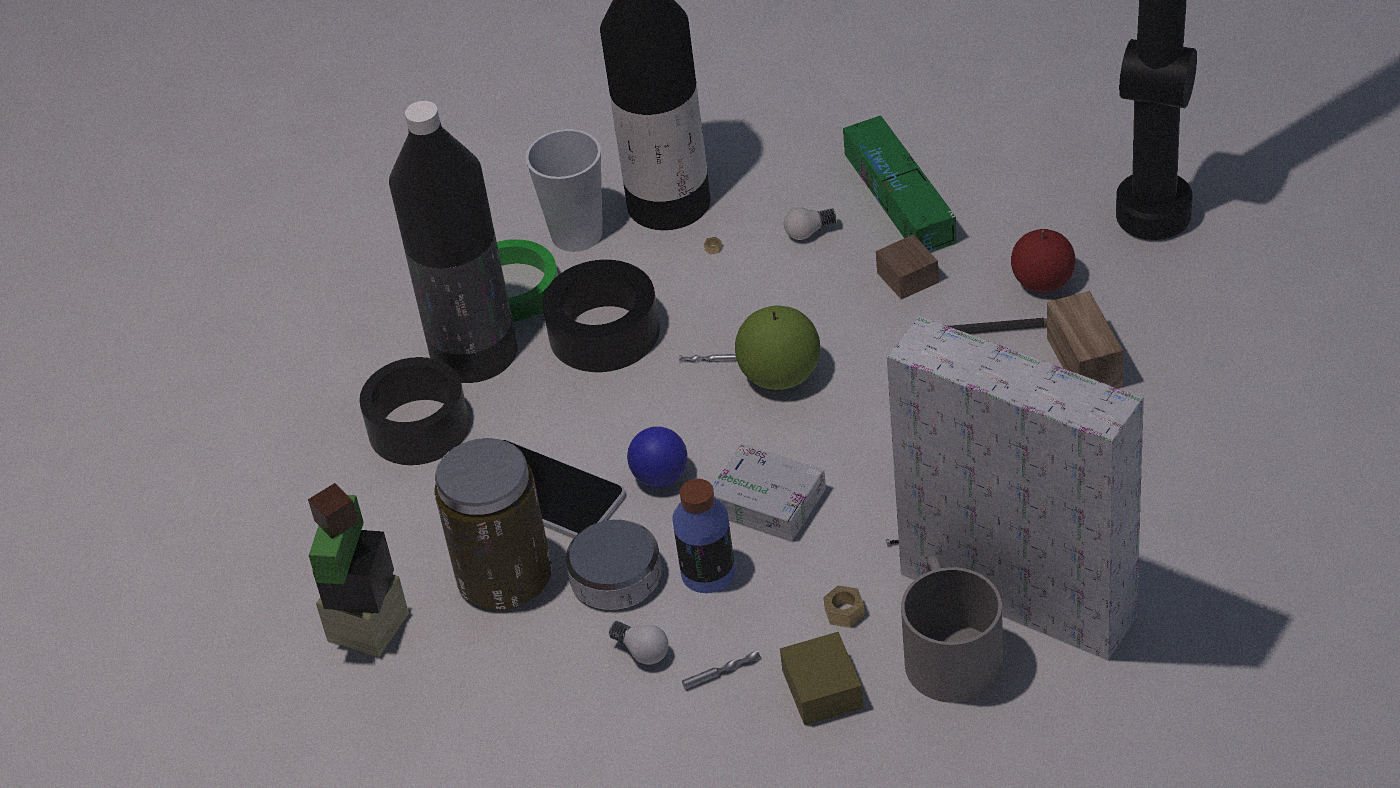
**Which is at less depth: the bulb @ (807, 221) or the block @ (333, 510)?**
The block, I think.

**distance from camera to the box @ (769, 491)? No need to be exact.**
Approximately 2.5 meters.

**What is the distance between the camera and the point at (399, 784)? No need to be exact.**
Depth: 2.3 meters.

